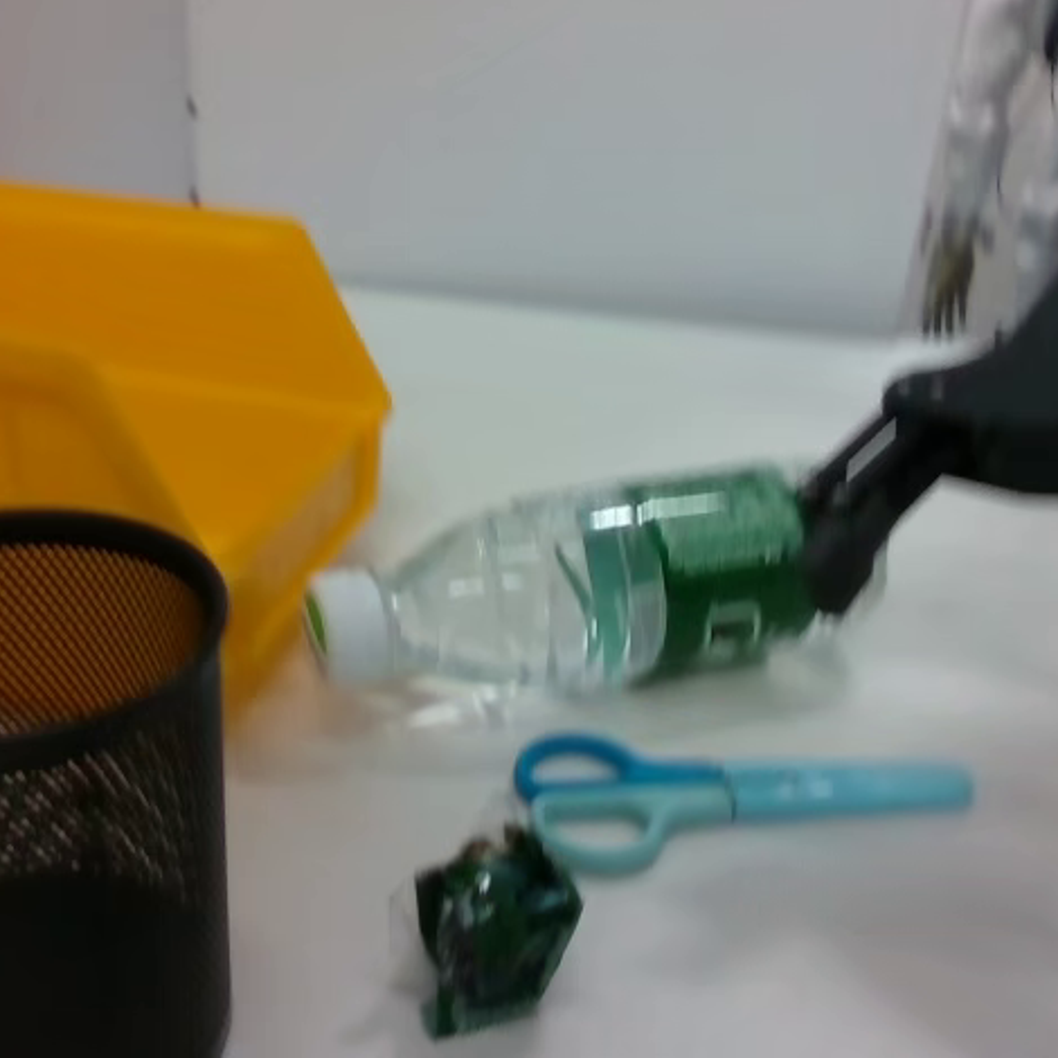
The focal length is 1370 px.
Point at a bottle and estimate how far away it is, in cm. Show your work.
Location: (613, 586)
Edge pixels: (543, 495), (573, 691)
Apparent span = √((573 − 543)² + (691 − 495)²) = 198 px
Physical span ≈ 6.3 cm
Distance = focal length × physical span ÷ apparent span = 1370 × 6.3 ÷ 198 = 43.6 cm
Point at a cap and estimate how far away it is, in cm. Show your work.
Location: (350, 624)
Edge pixels: (342, 569), (355, 683)
Apparent span = √((355 − 342)² + (683 − 569)²) = 115 px
Physical span ≈ 3.3 cm
Distance = focal length × physical span ÷ apparent span = 1370 × 3.3 ÷ 115 = 39.3 cm
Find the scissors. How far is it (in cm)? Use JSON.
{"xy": [669, 798], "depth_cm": 37.5}
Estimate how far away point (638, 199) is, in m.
0.771
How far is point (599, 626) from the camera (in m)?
0.402
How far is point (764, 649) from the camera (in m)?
0.424
